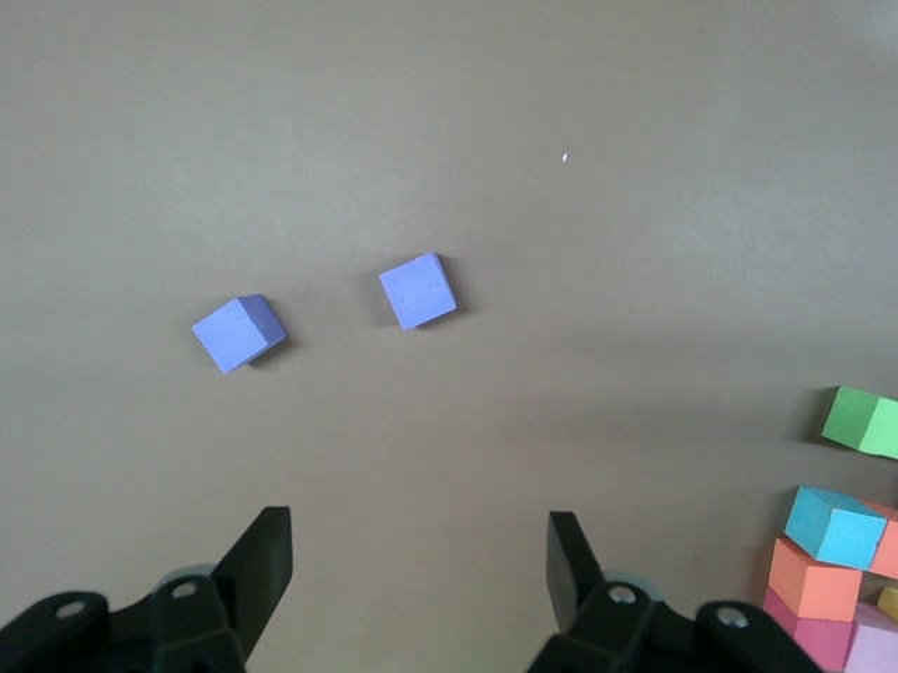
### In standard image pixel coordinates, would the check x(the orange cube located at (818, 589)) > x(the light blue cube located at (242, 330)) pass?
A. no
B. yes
B

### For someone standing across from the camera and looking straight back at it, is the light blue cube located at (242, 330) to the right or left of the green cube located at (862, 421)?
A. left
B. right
B

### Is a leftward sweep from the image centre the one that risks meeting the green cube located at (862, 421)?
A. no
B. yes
A

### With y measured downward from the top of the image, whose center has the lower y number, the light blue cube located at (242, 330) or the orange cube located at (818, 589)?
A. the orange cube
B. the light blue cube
B

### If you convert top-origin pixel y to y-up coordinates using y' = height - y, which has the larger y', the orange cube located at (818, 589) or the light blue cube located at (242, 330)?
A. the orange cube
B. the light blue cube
B

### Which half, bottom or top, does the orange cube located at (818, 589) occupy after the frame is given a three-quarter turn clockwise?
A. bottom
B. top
B

